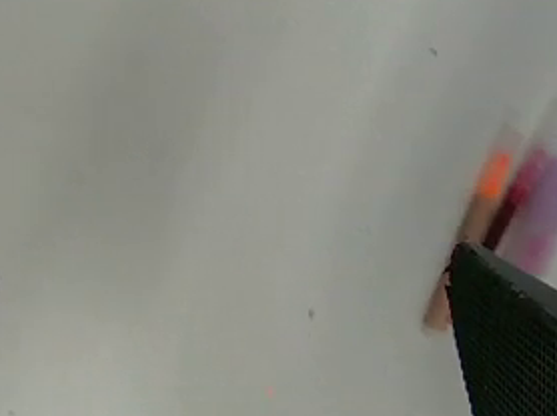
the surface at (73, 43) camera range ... 26 centimeters
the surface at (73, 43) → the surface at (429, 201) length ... 22 centimeters
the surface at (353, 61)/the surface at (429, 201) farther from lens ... The surface at (429, 201)
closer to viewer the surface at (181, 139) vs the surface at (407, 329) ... The surface at (181, 139)
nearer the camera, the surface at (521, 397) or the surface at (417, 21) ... The surface at (521, 397)
